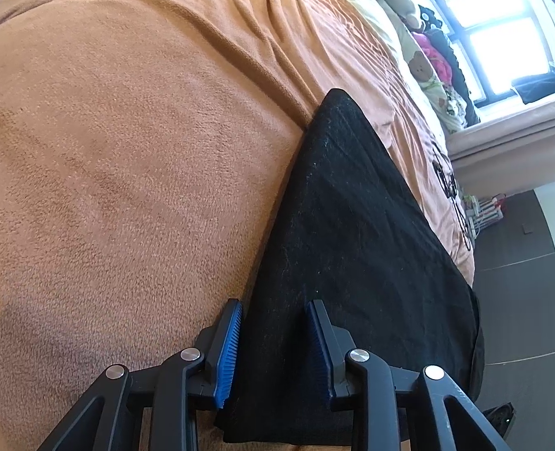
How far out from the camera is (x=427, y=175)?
466 millimetres

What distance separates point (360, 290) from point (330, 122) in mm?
134

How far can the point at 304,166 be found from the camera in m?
0.160

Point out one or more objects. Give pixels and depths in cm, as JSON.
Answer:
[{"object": "black pants", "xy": [353, 251], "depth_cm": 16.9}, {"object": "orange blanket-covered bed", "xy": [105, 160], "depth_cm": 8.5}]

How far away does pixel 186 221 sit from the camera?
0.107 metres

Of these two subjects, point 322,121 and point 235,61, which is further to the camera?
point 322,121

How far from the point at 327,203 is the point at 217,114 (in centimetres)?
8.8

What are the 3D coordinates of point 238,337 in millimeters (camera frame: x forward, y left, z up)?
(102, 17, -48)

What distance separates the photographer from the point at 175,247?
9.9 centimetres

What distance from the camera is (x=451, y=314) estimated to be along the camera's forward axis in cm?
26.9

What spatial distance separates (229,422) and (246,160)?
133mm

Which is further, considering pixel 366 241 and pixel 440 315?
pixel 440 315

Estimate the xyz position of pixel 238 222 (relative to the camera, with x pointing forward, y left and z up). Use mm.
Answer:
(126, 19, 2)

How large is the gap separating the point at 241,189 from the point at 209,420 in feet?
0.371

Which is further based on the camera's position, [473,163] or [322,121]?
[473,163]

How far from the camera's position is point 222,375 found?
2.72 inches

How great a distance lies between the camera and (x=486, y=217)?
1415mm

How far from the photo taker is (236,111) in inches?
5.82
